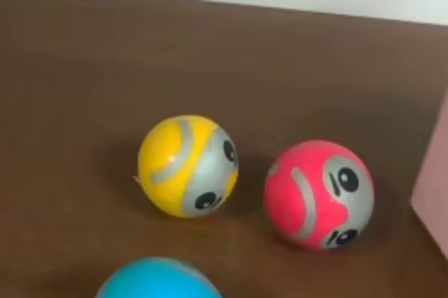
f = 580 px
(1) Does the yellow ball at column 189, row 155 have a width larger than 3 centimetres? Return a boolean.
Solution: True
